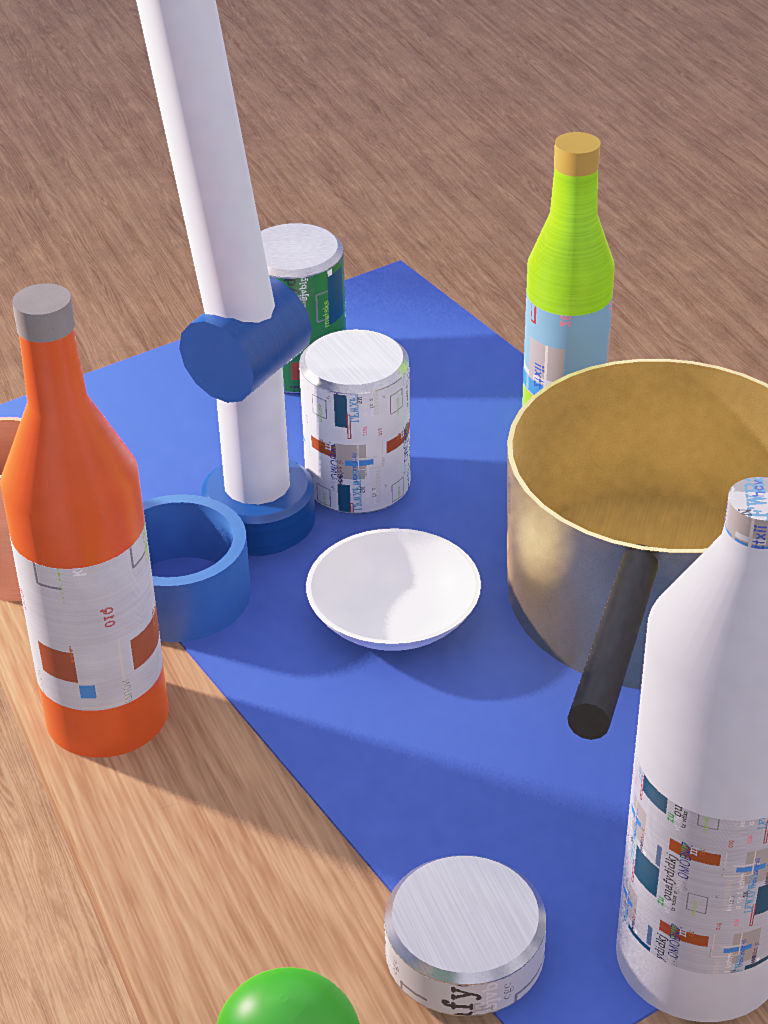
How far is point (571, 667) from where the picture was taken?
1154 millimetres

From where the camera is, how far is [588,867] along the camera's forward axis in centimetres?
102.9

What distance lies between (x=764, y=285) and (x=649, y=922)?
7.316 ft

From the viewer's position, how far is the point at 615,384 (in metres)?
1.223

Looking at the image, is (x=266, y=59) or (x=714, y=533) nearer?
(x=714, y=533)

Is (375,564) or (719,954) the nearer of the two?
(719,954)

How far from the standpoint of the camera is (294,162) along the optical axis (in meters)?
3.376

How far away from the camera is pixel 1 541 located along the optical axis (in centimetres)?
118.5

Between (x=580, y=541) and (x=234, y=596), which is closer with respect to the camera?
(x=580, y=541)

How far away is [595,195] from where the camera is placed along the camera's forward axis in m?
1.226

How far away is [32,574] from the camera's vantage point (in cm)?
102.3

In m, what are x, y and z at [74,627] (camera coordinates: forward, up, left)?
(1.038, -0.065, 0.175)

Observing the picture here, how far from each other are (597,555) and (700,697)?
0.278 metres

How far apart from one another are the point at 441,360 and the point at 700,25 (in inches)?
103.05

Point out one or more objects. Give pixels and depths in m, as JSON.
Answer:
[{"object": "pot", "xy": [623, 485], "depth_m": 1.276}, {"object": "can", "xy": [356, 420], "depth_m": 1.222}]

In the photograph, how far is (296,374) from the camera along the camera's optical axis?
1.376m

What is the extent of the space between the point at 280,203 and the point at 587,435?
2.102 m

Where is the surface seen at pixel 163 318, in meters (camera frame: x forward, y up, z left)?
(2.972, 0.314, 0.358)
